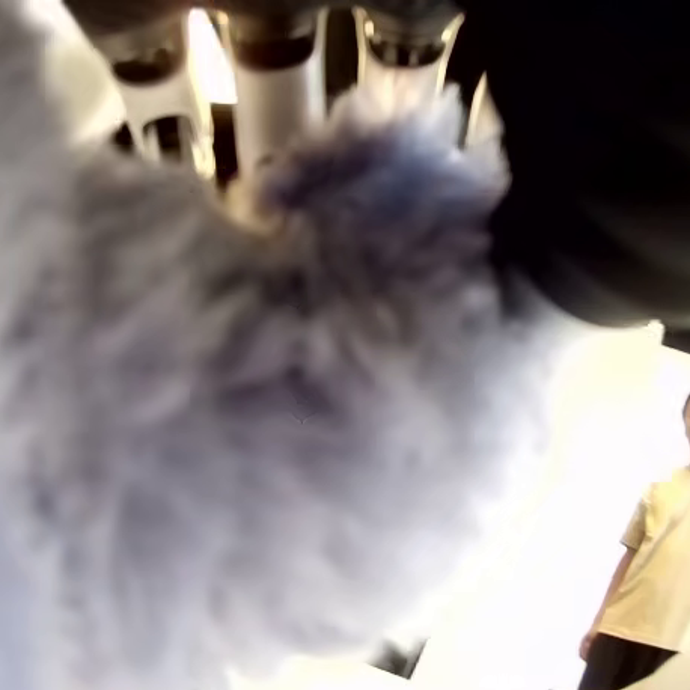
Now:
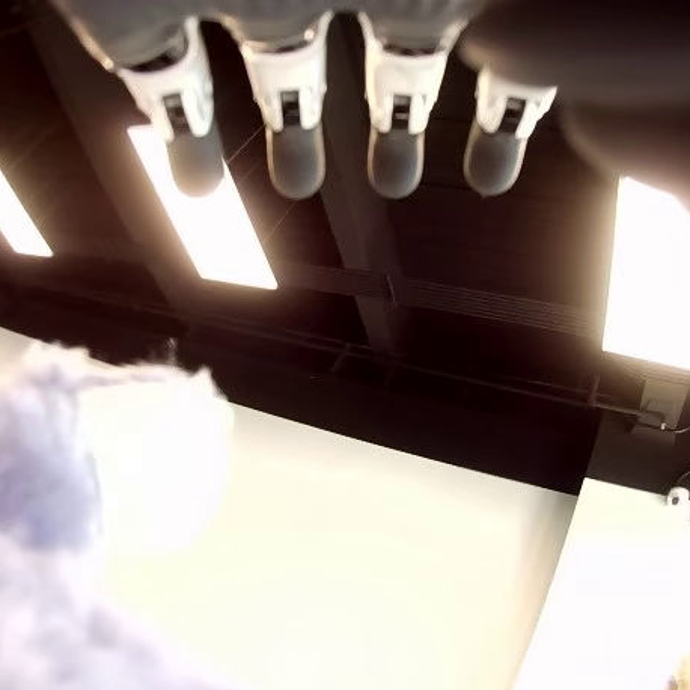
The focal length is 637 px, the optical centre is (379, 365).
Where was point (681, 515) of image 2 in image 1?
[653, 339]
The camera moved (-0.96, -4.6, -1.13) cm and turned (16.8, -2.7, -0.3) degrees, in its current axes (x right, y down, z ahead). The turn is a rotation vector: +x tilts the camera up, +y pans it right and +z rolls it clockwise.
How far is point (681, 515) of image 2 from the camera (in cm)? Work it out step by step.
Same point in image 1: (653, 339)
Lens distortion: too large to triangulate
Depth ≈ 339.9 cm
